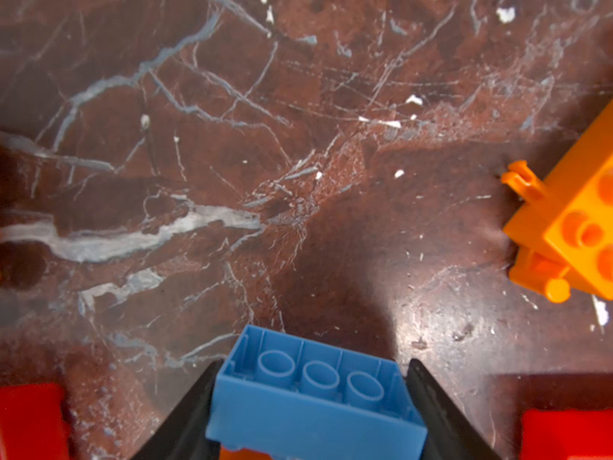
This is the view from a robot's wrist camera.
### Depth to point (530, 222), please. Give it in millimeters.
88mm

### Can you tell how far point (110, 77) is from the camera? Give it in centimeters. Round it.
10cm

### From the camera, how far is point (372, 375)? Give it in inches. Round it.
3in

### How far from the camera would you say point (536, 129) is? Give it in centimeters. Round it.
9cm

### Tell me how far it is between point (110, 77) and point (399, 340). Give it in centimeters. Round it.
15cm

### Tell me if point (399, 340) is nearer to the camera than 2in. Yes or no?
no

